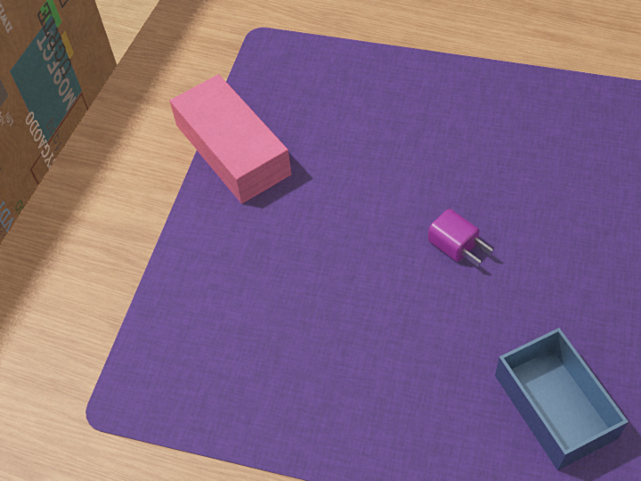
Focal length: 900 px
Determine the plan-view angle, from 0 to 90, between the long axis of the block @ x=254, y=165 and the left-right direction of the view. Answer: approx. 55°
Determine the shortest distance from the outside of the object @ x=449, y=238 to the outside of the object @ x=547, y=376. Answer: approx. 71 mm
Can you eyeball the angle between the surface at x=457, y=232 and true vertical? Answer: approx. 89°
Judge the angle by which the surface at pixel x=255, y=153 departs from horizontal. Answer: approx. 0°
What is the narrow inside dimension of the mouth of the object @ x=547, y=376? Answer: approx. 40 mm
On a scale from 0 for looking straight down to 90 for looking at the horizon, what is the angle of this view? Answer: approx. 34°
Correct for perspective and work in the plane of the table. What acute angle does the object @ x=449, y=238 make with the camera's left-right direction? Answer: approx. 45°
